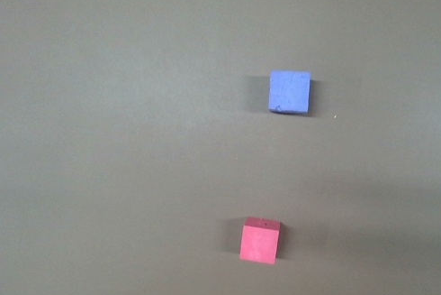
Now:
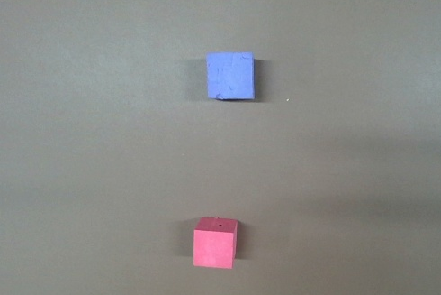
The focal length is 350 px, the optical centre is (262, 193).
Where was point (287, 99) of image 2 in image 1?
[335, 116]
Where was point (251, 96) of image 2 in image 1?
[306, 109]
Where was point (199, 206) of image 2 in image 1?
[246, 206]
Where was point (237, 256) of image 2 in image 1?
[277, 255]
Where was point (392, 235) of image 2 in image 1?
[423, 246]
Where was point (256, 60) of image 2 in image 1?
[311, 80]
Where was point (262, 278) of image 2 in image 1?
[298, 278]
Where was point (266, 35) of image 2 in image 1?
[321, 60]
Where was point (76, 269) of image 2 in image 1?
[127, 256]
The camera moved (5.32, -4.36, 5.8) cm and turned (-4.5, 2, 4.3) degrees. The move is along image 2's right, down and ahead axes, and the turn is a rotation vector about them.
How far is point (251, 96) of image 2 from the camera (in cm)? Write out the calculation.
Match in image 1: (306, 109)
Lens distortion: small
With the camera's turn undone = (306, 109) rotated by (4.5, -2, -4.3) degrees = (287, 77)
Shift in x = 287 − 251 = 36 px
Pixels from centre = 287 − 262 = 25 px
Depth = (focal length × move right − pixels from centre × move ahead) ÷ shift = (350 × 5.32 − 25 × 5.8) ÷ 36 = (1862 − 145) ÷ 36 = 1717 ÷ 36 = 47.7 cm
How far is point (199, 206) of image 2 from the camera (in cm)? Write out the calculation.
Match in image 1: (246, 206)
Lens distortion: small
With the camera's turn undone = (246, 206) rotated by (4.5, -2, -4.3) degrees = (234, 180)
Shift in x = 234 − 199 = 35 px
Pixels from centre = 234 − 262 = -28 px
Depth = (focal length × move right − pixels from centre × move ahead) ÷ shift = (350 × 5.32 − (-28) × 5.8) ÷ 35 = (1862 − (-162.4)) ÷ 35 = 2024.4 ÷ 35 = 57.8 cm
